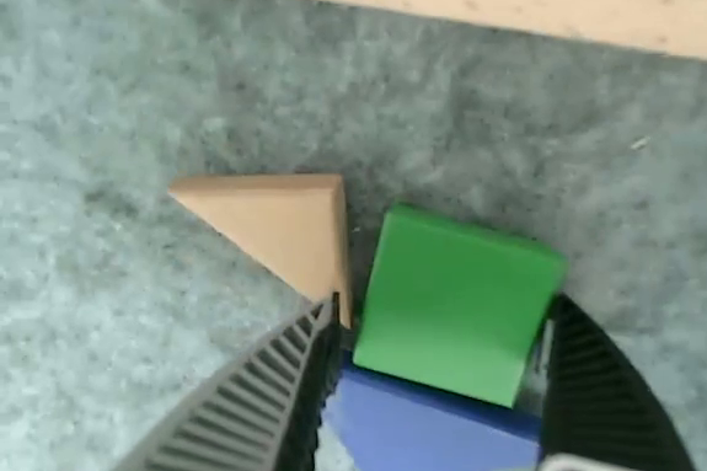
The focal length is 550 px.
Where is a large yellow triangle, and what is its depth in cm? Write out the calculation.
Pixel: (285, 220)
Endpoints: (257, 259), (320, 174)
Size in pixels = √((320 − 257)² + (259 − 174)²) = 106 px
Physical size ≈ 2.2 cm
Distance = focal length × physical size / size in pixels = 550 × 2.2 / 106 = 11.4 cm
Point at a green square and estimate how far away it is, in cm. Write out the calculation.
Pixel: (460, 294)
Endpoints: (370, 282), (538, 329)
Size in pixels = √((538 − 370)² + (329 − 282)²) = 174 px
Physical size ≈ 3.4 cm
Distance = focal length × physical size / size in pixels = 550 × 3.4 / 174 = 10.7 cm
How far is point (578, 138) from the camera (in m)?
0.107
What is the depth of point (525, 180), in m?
0.111
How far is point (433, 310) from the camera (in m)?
0.111
